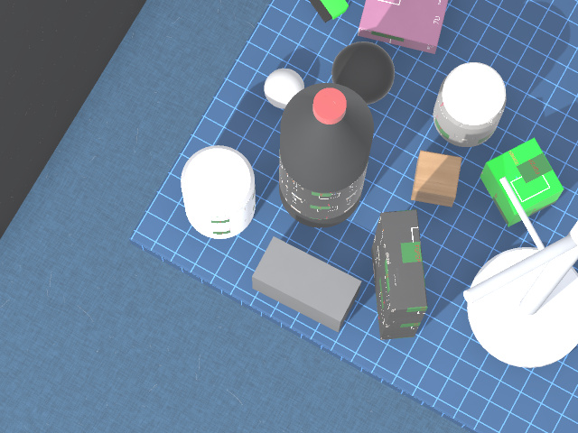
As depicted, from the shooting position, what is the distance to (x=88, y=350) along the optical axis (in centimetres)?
281.6

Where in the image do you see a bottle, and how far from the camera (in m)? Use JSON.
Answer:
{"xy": [324, 153], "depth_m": 1.743}

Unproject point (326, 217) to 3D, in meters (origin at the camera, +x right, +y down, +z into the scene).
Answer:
(0.039, 0.001, 1.943)

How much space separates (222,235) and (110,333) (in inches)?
35.11

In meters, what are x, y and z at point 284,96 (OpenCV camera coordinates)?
(-0.005, -0.126, 1.982)

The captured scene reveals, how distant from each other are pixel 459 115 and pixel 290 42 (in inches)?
8.78

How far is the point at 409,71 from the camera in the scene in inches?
79.88

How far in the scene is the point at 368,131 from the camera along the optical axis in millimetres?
1763

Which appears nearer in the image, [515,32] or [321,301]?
[321,301]

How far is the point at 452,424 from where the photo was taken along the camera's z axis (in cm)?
279.7

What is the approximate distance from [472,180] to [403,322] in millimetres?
213

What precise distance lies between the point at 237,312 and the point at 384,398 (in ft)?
0.835

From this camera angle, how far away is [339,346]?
196.0cm

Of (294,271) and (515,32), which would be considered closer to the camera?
(294,271)

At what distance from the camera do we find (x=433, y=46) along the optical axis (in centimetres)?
201.0

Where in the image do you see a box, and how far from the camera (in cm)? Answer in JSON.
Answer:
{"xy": [524, 180], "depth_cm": 194.0}

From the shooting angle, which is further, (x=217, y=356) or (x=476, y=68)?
(x=217, y=356)

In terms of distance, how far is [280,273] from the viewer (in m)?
1.912

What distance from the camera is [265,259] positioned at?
6.283ft
